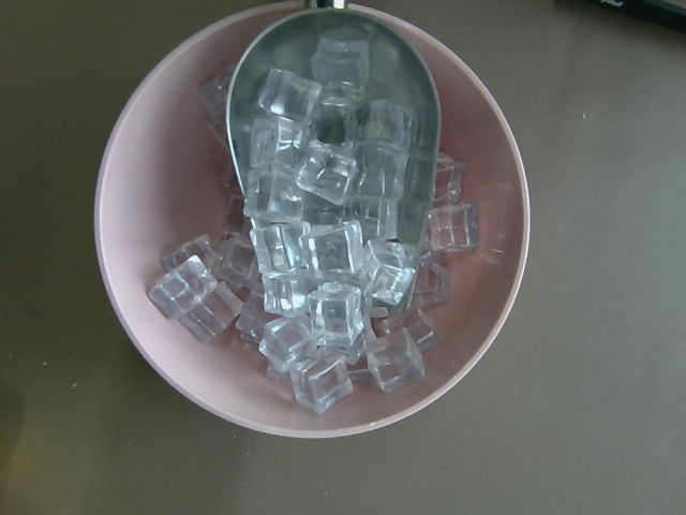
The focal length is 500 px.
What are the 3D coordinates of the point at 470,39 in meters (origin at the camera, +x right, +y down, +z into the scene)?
(0.083, -0.143, 0.326)

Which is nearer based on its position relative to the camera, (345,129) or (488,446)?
(345,129)

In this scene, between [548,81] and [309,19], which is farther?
[548,81]

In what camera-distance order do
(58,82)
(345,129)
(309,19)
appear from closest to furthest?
(309,19), (345,129), (58,82)

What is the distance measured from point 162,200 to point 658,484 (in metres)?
0.360

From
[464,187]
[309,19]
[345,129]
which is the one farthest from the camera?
[464,187]

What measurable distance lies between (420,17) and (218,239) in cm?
19.6

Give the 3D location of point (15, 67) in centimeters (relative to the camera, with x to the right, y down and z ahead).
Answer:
(-21.5, -12.4, 32.3)

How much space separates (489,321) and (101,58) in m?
0.292

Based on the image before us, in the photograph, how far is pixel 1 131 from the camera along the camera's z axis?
1.058 feet

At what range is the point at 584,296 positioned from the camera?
32.5cm

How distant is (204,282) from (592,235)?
247 millimetres

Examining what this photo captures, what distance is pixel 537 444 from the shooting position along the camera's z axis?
0.324m

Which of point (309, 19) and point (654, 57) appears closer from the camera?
point (309, 19)

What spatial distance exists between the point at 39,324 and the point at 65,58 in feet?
0.573

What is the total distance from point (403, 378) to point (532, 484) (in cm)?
15.1

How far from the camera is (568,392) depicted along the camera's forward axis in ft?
1.065

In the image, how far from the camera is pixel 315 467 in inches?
12.70

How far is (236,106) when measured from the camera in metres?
0.232

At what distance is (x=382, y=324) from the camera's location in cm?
25.9

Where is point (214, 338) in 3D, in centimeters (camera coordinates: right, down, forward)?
(-7.1, 4.5, 27.2)

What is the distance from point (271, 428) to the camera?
0.738ft

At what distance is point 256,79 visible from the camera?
0.231 m
